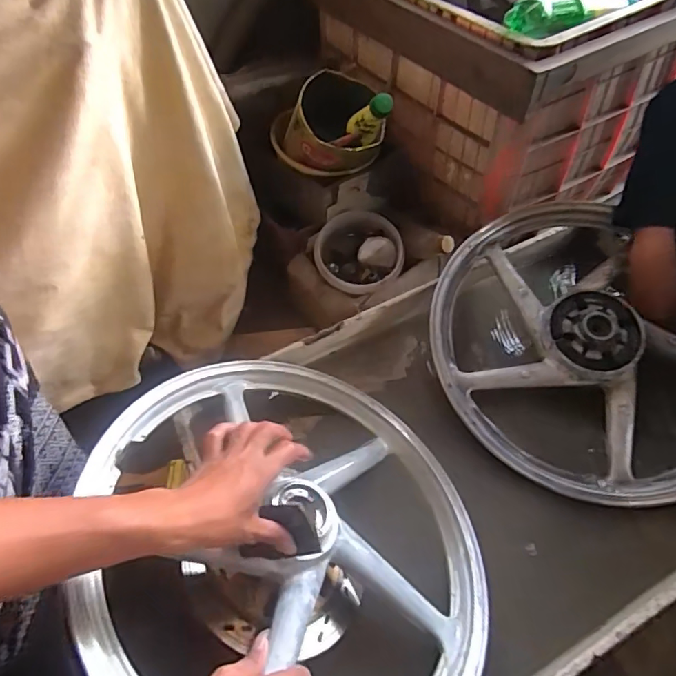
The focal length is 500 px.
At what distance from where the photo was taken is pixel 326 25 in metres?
1.001

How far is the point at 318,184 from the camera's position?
82.4 cm

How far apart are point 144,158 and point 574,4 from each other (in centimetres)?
63.5

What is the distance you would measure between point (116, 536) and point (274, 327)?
0.548 meters

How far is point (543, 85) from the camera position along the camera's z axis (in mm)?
623

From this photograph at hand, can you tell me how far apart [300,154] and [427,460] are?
52.5 centimetres

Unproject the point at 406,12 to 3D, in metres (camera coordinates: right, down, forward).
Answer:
(0.114, -0.541, 0.770)

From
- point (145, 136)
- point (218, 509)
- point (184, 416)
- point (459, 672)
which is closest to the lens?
point (218, 509)

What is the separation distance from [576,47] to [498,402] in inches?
20.20

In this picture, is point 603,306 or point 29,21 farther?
point 603,306

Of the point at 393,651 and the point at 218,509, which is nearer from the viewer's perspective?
the point at 218,509

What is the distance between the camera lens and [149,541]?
0.416 metres

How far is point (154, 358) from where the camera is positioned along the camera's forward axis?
0.756 m

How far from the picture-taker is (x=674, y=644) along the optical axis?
1.976 ft

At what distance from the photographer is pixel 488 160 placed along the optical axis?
797 millimetres

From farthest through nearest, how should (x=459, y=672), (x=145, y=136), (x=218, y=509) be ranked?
1. (x=145, y=136)
2. (x=459, y=672)
3. (x=218, y=509)

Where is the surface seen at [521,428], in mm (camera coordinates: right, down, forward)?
(262, 124, 738)

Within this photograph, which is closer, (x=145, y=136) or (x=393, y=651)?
(x=393, y=651)

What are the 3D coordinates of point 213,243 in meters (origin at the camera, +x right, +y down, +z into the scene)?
(-0.190, -0.146, 0.739)

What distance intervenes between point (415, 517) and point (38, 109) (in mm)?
649

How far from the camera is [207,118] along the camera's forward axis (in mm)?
677

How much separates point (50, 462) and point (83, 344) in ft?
0.546

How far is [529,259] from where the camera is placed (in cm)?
89.6
